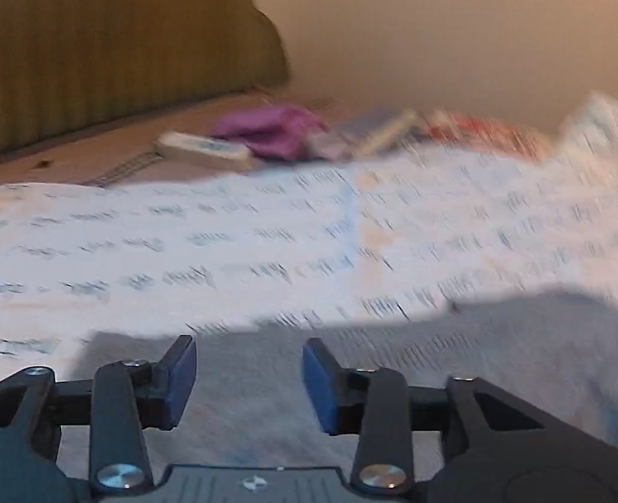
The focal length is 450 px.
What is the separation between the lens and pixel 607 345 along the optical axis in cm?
30.8

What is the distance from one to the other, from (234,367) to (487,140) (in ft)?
3.321

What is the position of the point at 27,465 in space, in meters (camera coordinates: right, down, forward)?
(-0.043, 0.034, 0.054)

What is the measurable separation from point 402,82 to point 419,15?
329 millimetres

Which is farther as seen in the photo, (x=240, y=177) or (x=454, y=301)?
(x=240, y=177)

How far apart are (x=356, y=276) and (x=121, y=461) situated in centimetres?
32.7

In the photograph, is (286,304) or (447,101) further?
(447,101)

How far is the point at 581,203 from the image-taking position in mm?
521

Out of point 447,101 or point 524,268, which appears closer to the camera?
point 524,268

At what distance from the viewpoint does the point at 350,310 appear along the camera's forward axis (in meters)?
0.335

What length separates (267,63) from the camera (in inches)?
70.10

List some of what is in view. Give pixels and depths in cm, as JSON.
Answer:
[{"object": "small grey garment", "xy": [527, 355], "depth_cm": 29.5}, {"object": "olive scalloped headboard", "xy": [30, 42], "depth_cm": 75.3}]

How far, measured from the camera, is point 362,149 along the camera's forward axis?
0.943 metres

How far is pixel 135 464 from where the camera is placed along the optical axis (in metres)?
0.061

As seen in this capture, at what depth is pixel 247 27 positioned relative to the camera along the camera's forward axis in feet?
5.138

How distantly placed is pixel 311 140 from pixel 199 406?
0.680m

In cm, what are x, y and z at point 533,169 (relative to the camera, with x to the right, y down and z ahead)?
(33.9, -11.8, 60.1)

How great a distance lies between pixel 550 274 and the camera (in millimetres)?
408
